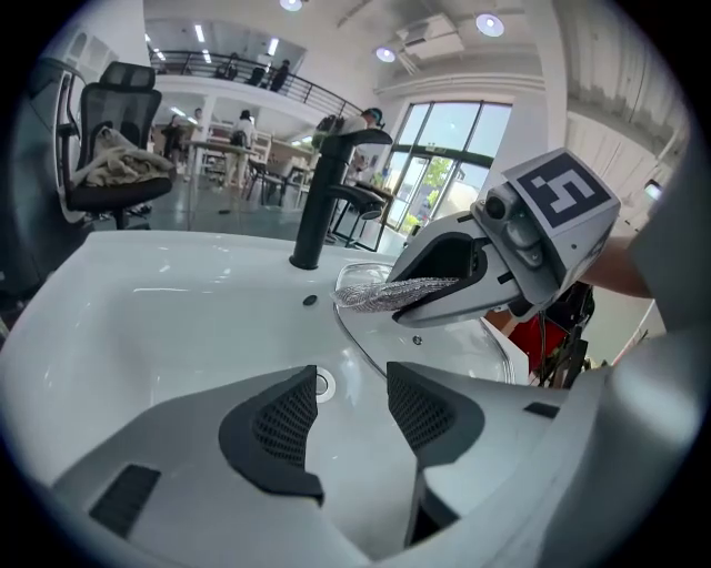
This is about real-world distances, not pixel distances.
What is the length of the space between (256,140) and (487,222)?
4.18 meters

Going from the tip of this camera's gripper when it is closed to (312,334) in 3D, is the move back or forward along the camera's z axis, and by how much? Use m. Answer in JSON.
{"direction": "forward", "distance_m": 0.047}

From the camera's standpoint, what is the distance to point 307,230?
212 mm

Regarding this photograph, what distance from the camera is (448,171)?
3390 millimetres

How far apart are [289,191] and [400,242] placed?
253.6 cm

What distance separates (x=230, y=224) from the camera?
1382 millimetres

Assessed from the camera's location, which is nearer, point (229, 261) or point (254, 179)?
point (229, 261)

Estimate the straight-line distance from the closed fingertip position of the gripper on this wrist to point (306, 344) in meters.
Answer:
0.06

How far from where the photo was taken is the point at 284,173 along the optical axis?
2183 millimetres

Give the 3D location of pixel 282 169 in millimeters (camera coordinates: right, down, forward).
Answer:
(-1008, -1642, 2119)

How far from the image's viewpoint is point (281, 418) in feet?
0.21

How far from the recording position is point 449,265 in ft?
0.51

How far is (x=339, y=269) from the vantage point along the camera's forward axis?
0.28 m

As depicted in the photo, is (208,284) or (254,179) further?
(254,179)

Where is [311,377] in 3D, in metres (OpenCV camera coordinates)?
(-0.025, 0.063, 0.097)

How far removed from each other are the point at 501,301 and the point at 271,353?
0.18 metres

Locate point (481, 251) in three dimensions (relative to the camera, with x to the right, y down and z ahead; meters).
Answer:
(0.108, -0.024, 0.117)

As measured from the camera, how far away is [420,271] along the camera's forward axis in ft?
0.50

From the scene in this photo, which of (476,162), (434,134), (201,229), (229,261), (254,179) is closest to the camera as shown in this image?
(229,261)

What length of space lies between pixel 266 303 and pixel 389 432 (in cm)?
16.2

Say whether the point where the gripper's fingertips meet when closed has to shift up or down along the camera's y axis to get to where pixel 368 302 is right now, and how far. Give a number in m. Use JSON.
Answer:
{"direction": "up", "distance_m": 0.036}

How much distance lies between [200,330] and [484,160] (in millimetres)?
4863

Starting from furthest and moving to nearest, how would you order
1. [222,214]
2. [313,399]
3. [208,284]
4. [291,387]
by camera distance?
[222,214], [208,284], [313,399], [291,387]

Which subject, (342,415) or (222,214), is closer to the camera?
(342,415)

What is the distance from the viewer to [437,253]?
14.7 cm

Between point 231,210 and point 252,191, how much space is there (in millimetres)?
955

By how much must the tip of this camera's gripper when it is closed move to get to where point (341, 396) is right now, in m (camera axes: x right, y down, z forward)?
(-0.015, 0.036, 0.003)
